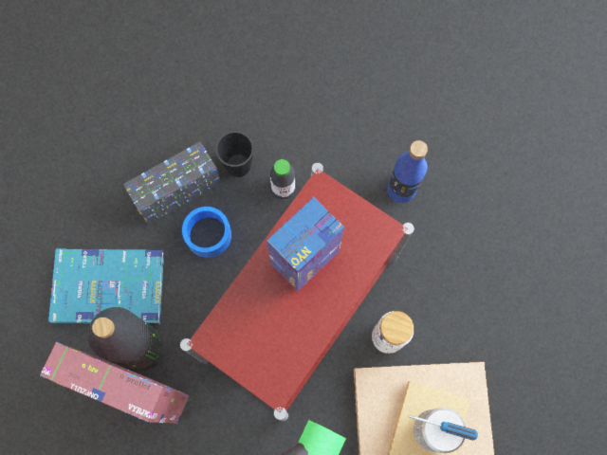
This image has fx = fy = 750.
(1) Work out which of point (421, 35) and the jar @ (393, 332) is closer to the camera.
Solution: the jar @ (393, 332)
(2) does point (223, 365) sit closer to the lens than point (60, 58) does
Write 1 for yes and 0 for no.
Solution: 1
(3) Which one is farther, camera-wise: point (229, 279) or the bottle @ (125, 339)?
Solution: point (229, 279)
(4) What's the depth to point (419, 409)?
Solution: 4.5 feet
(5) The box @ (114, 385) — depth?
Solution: 3.8 feet
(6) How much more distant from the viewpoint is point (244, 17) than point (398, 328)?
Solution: 1.0 feet
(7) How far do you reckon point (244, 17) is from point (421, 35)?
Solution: 1.3 feet
